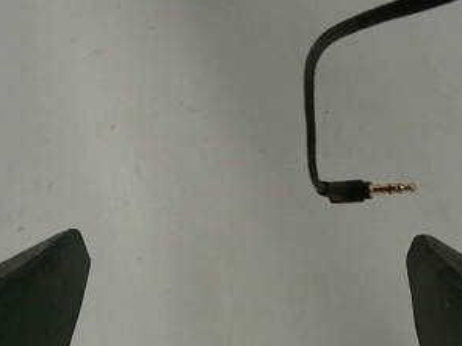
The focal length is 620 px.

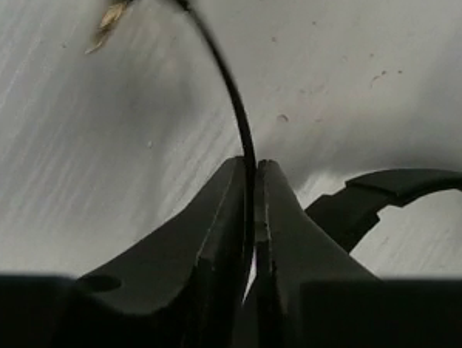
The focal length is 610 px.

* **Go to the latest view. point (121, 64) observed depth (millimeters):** 160
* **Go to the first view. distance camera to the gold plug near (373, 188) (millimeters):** 414
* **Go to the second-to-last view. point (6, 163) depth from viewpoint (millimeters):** 396
